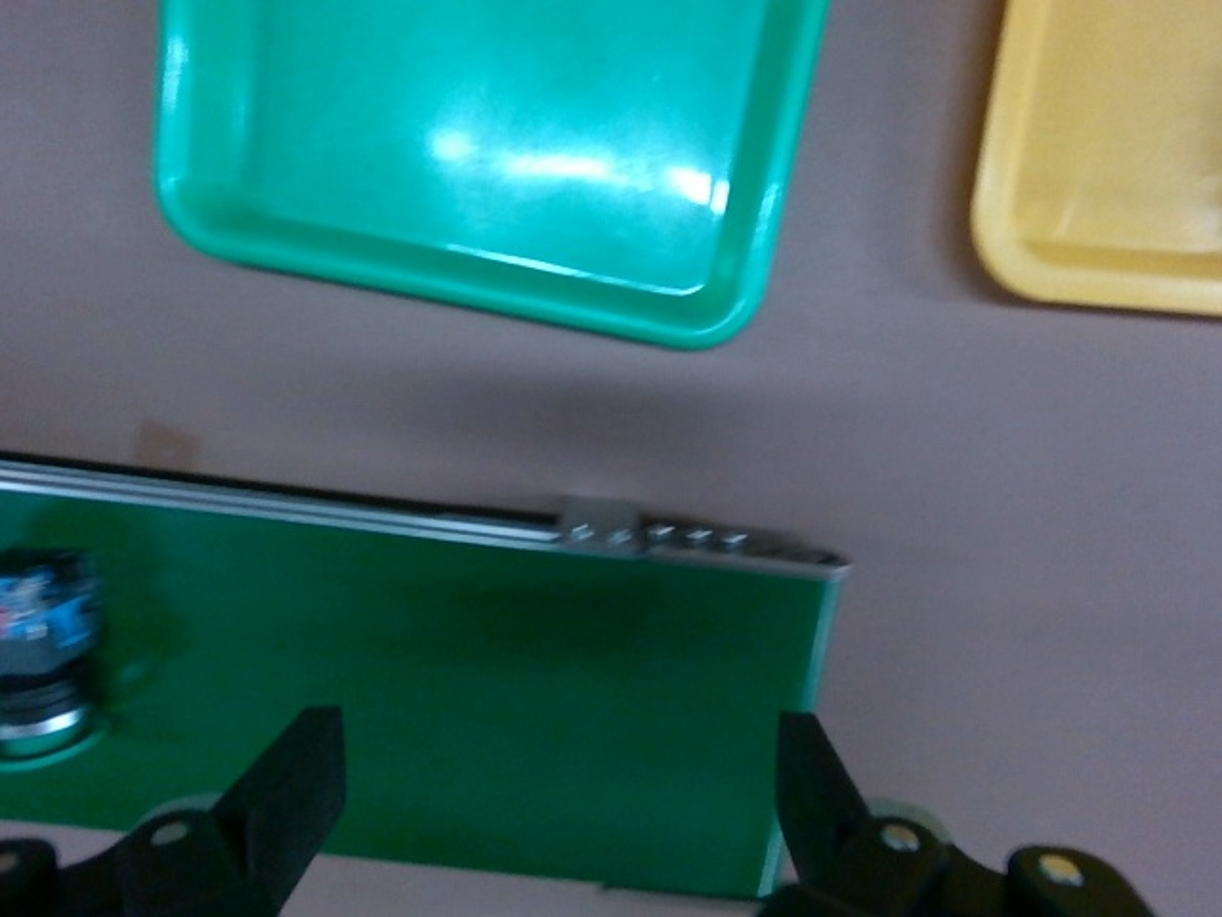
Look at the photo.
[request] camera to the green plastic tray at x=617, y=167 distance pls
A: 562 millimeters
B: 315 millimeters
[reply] B
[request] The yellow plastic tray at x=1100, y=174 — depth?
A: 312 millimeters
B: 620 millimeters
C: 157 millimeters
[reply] A
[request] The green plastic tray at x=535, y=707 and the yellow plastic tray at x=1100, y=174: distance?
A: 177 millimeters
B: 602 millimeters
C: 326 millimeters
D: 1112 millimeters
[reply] C
